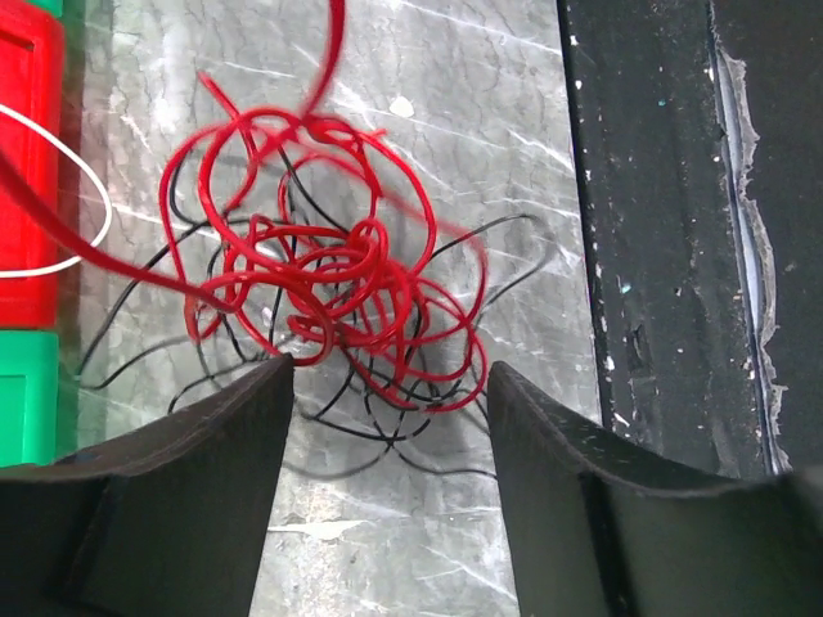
The gap between the jaw tips and the red tray seen at (30, 31) is about 0.183 m.
The straight-line distance between the gripper tips and the adjoining green tray seen at (30, 359) is 0.127 m.
